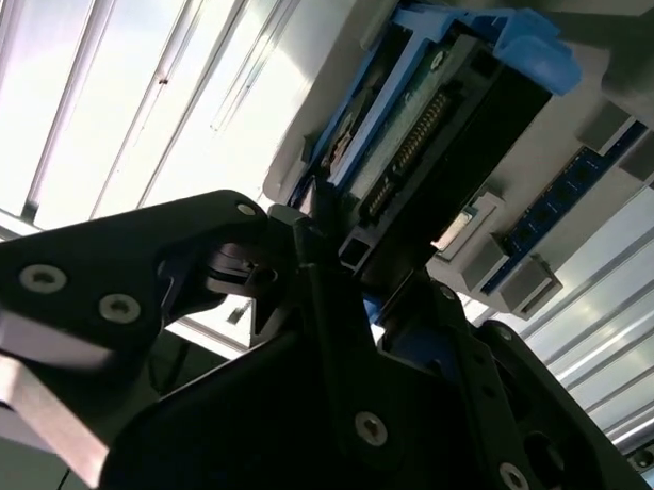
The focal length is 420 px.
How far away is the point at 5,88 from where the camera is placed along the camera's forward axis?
245 mm

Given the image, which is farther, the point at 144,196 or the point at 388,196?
the point at 144,196

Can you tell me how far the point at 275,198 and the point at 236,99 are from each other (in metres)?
0.063

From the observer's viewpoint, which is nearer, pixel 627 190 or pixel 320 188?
pixel 320 188

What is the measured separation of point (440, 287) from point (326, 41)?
0.164 metres

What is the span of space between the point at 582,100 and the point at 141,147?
0.262 meters

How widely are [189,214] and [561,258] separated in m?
0.274

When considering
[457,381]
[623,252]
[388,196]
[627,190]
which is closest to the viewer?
[457,381]

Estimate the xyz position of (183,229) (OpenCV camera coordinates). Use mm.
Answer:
(-32, -3, 95)

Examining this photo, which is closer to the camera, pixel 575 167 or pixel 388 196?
pixel 388 196

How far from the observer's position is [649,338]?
13.25 inches

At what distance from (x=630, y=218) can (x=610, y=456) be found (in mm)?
247

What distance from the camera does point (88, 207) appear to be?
0.285 metres

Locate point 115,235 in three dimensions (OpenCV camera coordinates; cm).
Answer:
(-4.2, -0.2, 8.4)

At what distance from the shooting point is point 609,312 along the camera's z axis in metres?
0.324

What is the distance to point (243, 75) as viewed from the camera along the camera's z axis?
0.785 feet

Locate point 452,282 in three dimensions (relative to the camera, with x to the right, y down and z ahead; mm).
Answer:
(88, 27, 296)

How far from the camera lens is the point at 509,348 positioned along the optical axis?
115 mm

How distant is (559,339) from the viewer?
13.38 inches

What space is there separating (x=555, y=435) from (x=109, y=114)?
0.886 feet

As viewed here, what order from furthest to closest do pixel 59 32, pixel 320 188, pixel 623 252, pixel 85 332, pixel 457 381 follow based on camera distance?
1. pixel 623 252
2. pixel 59 32
3. pixel 320 188
4. pixel 457 381
5. pixel 85 332

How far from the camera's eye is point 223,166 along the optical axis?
0.878ft

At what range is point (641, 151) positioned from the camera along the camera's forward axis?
24.6 cm
